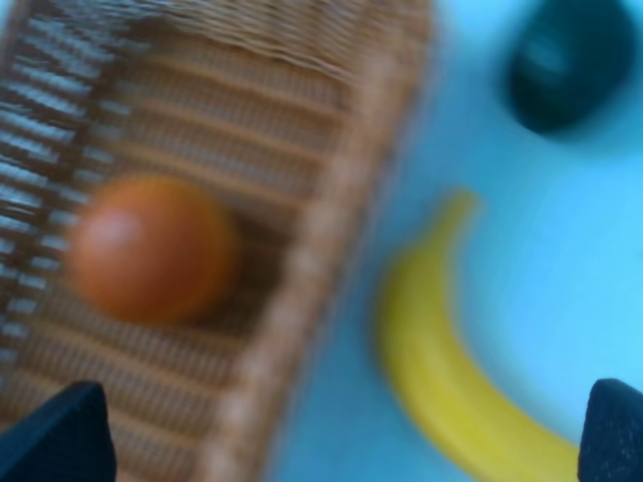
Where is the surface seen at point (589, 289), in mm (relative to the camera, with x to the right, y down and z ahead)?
(123, 22, 287)

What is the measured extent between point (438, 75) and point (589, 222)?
102mm

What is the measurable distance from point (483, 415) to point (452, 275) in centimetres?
6.4

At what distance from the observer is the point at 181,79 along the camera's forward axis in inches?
12.07

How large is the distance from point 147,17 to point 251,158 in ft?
0.29

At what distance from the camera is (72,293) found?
301 millimetres

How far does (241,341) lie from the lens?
0.29 m

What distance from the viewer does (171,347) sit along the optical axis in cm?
29.4

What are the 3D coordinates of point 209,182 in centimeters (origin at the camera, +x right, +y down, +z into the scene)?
(-5.6, -2.9, 30.0)

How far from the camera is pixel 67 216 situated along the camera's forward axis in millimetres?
306

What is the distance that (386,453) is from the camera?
285 mm

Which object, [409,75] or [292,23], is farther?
[292,23]

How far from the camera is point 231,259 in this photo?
0.917 feet

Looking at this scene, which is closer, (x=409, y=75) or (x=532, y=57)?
(x=409, y=75)

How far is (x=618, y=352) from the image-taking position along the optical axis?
0.28 metres

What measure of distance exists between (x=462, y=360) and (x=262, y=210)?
0.12m

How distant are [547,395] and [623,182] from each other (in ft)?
0.35

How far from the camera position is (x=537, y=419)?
0.918ft

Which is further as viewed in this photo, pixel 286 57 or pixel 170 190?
pixel 286 57

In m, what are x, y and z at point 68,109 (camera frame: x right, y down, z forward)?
(-0.125, -0.065, 0.304)
